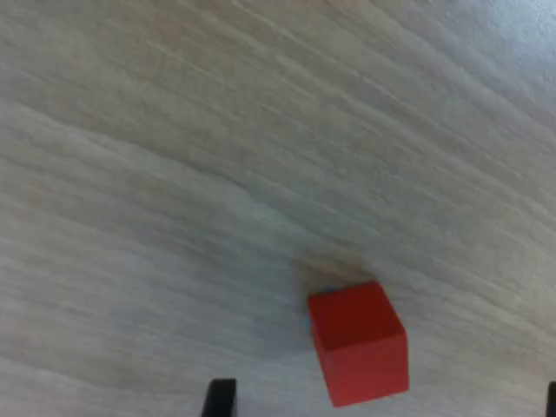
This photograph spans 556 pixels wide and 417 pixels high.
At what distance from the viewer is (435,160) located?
0.525 feet

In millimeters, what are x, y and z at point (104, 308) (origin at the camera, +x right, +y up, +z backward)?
(-53, -31, -166)

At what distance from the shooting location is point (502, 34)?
0.473 feet

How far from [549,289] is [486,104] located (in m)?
0.082

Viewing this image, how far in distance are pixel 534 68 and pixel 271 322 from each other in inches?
4.40

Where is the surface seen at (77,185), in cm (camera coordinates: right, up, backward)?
(-5.4, 0.7, -14.4)

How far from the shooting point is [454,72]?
0.147 metres

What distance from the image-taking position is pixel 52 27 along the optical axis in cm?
12.4

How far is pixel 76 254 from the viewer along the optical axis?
6.08 inches

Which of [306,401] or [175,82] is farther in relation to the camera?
[306,401]

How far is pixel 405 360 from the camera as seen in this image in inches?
6.36

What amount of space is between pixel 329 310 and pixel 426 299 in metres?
0.040

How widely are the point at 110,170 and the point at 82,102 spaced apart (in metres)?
0.019

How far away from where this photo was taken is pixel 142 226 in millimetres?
154

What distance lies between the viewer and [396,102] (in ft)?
0.487

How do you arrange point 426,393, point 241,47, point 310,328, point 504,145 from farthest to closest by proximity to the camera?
1. point 426,393
2. point 310,328
3. point 504,145
4. point 241,47

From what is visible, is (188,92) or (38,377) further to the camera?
(38,377)

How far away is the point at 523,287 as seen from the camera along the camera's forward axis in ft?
0.632

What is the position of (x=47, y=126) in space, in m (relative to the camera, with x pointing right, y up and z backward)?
(-0.058, 0.021, -0.135)

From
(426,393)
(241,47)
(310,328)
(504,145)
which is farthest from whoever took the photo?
(426,393)

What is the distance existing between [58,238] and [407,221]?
0.343 feet

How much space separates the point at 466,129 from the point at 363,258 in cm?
5.1
